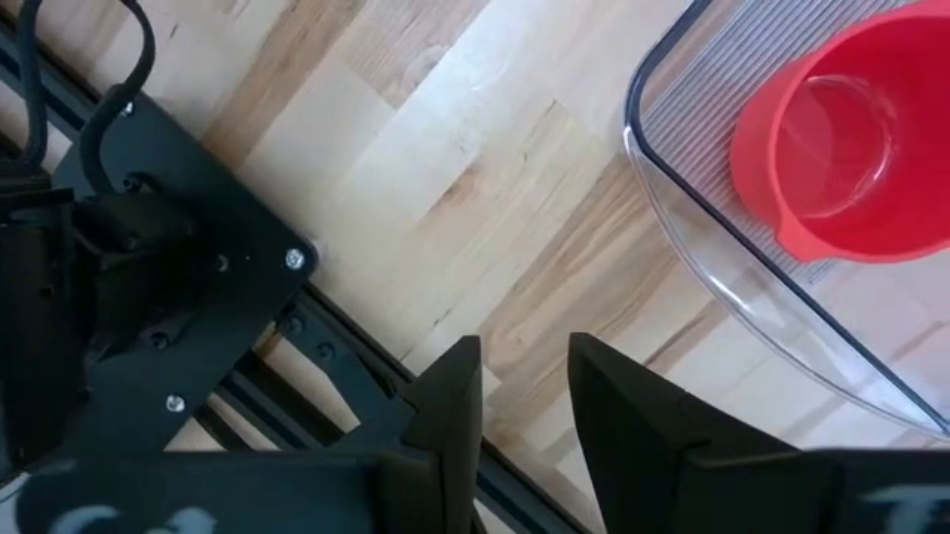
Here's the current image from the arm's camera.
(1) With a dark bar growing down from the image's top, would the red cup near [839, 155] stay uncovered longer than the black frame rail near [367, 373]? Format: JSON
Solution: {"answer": "no"}
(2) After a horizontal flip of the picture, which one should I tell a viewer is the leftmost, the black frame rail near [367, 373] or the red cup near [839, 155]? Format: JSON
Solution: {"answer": "the red cup"}
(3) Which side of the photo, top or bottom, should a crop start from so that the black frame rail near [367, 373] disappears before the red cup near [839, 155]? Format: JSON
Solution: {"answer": "bottom"}
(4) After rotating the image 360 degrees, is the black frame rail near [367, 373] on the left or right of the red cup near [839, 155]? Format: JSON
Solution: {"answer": "left"}
